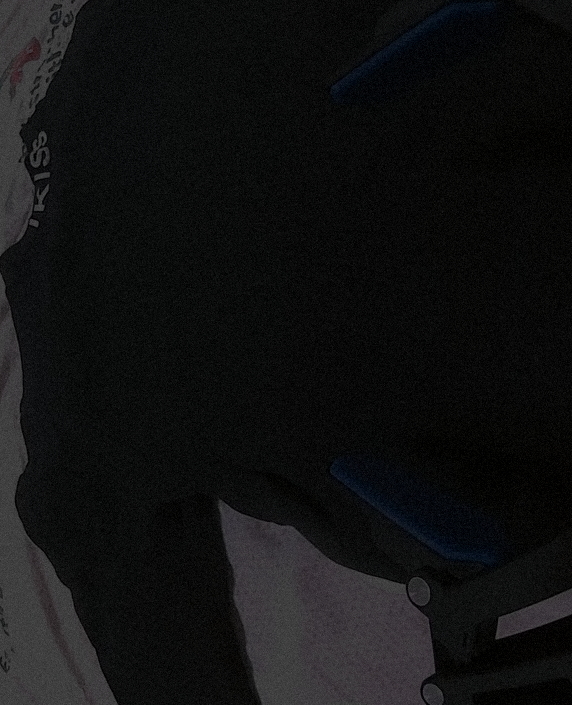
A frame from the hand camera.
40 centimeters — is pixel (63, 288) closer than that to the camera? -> Yes.
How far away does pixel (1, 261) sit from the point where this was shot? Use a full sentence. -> Pixel (1, 261) lies at roughly 28.5 centimeters from the camera.
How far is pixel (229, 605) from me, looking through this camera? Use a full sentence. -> From the lens, pixel (229, 605) is about 19.5 centimeters away.
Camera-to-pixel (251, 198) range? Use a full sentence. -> The camera sees pixel (251, 198) at a depth of 18.9 centimeters.
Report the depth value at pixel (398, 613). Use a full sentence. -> The range from the camera to pixel (398, 613) is 15.6 centimeters.
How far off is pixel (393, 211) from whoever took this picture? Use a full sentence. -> Pixel (393, 211) is at a depth of 15.7 centimeters.
